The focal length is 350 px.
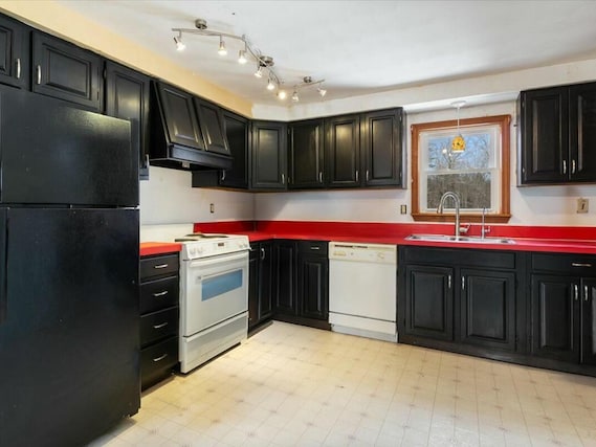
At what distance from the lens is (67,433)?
5.20ft

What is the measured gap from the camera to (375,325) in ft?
10.8

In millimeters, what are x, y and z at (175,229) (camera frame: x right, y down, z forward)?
(-1137, 58, 3219)

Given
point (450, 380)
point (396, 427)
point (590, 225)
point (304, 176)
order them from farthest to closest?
point (304, 176)
point (590, 225)
point (450, 380)
point (396, 427)

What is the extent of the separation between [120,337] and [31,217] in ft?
2.53

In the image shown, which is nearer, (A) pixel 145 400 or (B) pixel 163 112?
(A) pixel 145 400

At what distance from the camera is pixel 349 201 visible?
399 centimetres

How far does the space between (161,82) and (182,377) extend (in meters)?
2.25

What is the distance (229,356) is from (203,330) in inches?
14.5

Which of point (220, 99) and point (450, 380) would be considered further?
point (220, 99)

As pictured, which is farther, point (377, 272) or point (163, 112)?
point (377, 272)

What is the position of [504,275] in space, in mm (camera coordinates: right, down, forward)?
(1618, 412, 2829)

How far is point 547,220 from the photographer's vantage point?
3.20 metres

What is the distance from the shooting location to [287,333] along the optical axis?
3.43m

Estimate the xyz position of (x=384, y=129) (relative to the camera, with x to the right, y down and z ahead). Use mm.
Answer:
(857, -933, 3520)

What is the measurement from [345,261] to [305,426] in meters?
1.69

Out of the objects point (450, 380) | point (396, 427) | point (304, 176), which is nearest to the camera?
point (396, 427)

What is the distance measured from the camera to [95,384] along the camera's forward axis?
1.70 m

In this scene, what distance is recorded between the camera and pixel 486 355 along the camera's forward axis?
2.92 meters

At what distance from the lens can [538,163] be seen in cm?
298

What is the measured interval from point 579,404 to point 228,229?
3248 mm

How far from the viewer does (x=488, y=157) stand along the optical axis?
3.44 m

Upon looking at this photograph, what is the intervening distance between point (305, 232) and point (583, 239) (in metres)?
2.59
